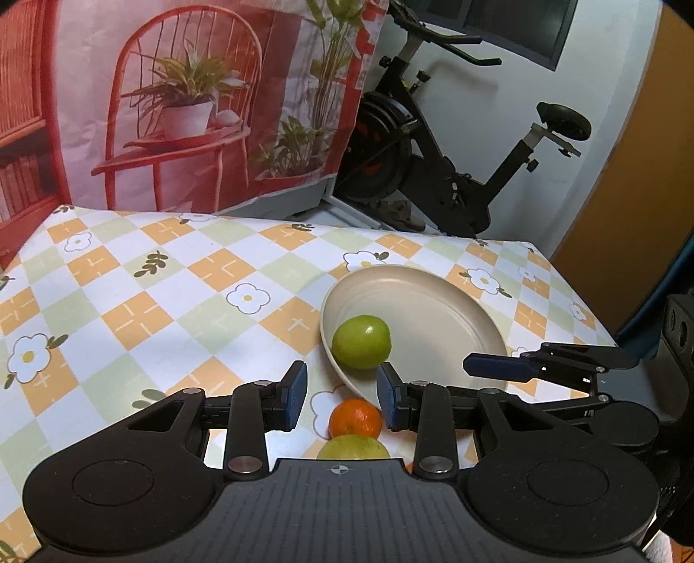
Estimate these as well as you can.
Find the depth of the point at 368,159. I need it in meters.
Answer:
1.274 meters
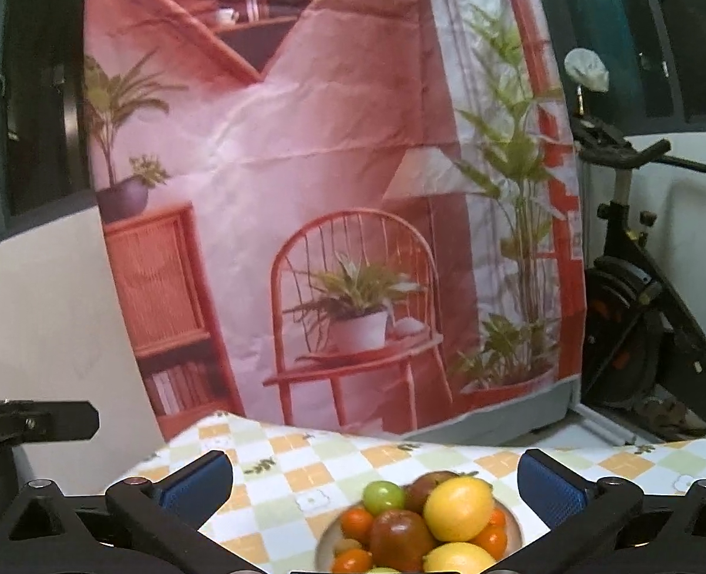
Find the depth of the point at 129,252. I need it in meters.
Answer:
0.859 meters
